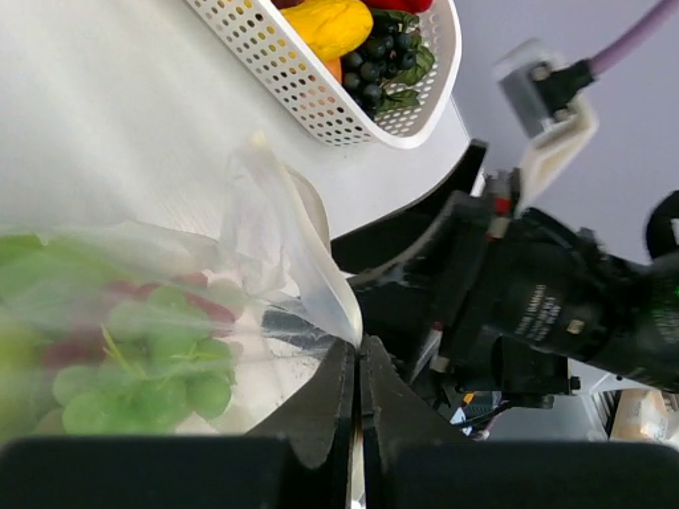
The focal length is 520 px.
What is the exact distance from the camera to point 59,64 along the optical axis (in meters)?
0.351

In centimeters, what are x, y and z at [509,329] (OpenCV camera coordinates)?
(7.8, 3.4, 23.1)

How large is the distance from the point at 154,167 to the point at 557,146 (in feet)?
0.938

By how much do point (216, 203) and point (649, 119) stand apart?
1.817ft

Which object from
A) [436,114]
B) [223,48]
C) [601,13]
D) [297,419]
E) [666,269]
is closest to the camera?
[297,419]

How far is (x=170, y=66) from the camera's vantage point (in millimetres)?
408

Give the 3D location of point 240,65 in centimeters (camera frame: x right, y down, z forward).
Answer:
(-8.4, -16.1, 45.4)

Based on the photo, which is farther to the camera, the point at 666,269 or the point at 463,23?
the point at 463,23

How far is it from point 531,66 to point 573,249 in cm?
8.4

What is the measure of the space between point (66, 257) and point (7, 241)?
0.105ft

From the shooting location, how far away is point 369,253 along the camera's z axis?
318mm

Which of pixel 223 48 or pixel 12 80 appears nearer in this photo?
pixel 12 80

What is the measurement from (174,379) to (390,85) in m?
0.387

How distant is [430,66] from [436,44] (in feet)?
0.134

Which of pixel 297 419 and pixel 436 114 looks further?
pixel 436 114

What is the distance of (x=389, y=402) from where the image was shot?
91 millimetres

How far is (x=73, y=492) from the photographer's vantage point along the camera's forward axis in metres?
0.031

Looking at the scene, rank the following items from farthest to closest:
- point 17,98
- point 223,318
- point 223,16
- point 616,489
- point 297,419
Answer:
1. point 223,16
2. point 17,98
3. point 223,318
4. point 297,419
5. point 616,489

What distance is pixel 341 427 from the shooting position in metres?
0.081

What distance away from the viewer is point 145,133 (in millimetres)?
385

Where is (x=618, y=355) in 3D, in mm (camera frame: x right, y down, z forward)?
(126, 46, 223)

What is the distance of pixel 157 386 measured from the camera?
26.9 cm

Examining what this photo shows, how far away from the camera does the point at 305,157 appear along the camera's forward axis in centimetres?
49.2
